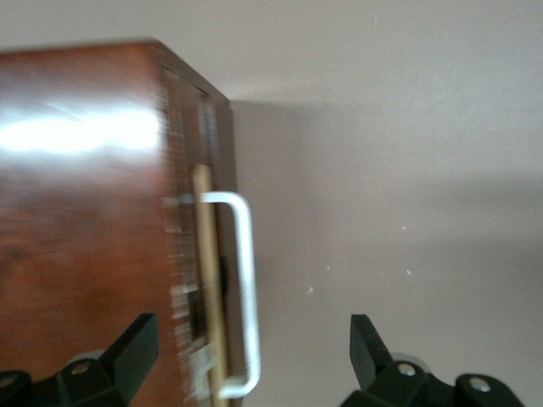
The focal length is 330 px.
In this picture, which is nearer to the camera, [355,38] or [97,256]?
[97,256]

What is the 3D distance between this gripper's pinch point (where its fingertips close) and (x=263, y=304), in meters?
0.257

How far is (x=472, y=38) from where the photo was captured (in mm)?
353

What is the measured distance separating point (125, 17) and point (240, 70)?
0.478ft

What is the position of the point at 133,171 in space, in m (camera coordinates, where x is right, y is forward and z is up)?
(-0.079, 0.183, 0.020)

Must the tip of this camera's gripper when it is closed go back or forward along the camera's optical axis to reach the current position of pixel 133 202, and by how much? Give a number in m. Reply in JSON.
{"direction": "forward", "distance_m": 0.022}

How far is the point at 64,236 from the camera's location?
192 millimetres

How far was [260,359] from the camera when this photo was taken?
16.75 inches

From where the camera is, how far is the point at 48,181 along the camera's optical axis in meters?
0.188

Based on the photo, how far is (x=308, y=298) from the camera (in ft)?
1.339

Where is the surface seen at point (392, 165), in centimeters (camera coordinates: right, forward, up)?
(13.6, 37.8, 4.8)

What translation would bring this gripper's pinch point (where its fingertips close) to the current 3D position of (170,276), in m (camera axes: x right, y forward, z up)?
(-0.051, 0.028, 0.021)

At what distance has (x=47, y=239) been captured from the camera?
19.3 cm

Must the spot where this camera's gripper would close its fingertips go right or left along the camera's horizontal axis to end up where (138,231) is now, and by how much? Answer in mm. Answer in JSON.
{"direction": "left", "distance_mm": 68}

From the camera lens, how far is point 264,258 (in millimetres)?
404

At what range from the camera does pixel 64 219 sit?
0.626 ft

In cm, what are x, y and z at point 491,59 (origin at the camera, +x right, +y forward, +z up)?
(23.7, 35.4, 16.0)

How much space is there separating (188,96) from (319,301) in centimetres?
28.9

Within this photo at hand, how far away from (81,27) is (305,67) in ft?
0.865

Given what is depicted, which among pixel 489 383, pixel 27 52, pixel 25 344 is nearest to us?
pixel 489 383

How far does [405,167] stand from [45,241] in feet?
1.138

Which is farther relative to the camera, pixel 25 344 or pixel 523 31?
pixel 523 31

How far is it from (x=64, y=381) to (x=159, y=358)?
10.6 cm

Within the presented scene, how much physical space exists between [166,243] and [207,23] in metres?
0.292

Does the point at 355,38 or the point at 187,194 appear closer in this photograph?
the point at 187,194

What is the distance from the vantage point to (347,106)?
37.1 cm

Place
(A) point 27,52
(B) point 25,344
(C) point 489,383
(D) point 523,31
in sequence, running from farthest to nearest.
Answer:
1. (D) point 523,31
2. (B) point 25,344
3. (A) point 27,52
4. (C) point 489,383
